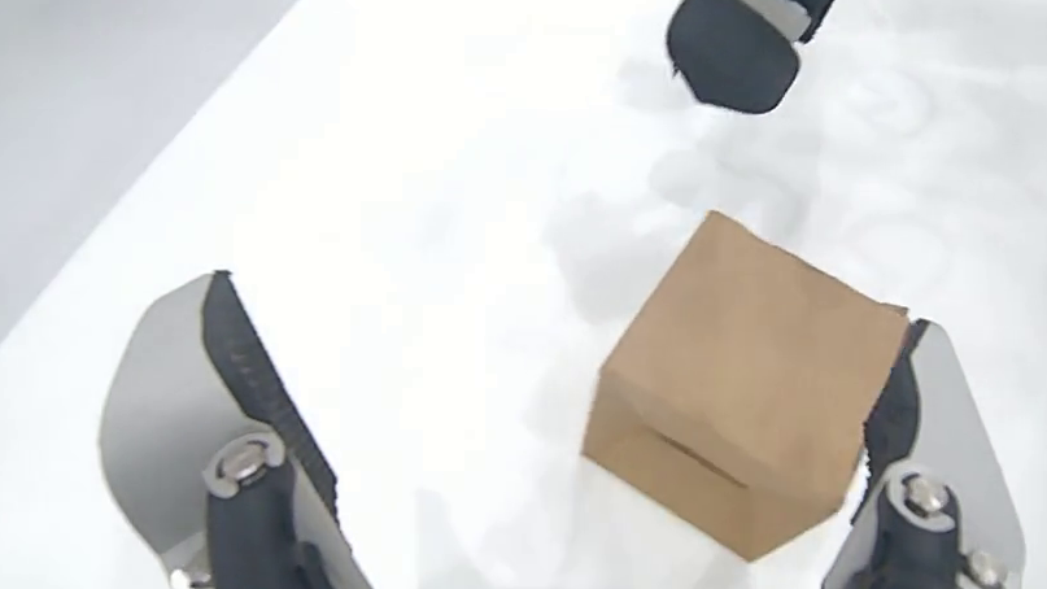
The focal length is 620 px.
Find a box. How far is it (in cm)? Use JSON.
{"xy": [737, 396], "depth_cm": 19.2}
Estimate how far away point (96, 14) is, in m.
1.325
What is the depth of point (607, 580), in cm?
23.4
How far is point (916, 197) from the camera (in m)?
0.368
